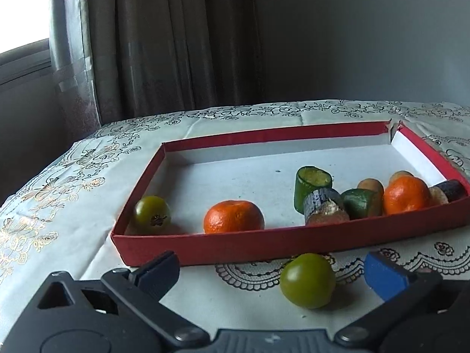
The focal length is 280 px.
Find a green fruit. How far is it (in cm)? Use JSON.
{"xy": [308, 280], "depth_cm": 15.6}
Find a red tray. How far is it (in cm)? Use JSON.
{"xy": [280, 242], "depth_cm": 19.2}
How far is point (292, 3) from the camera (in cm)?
105.4
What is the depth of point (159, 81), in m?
0.76
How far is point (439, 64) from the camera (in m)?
0.89
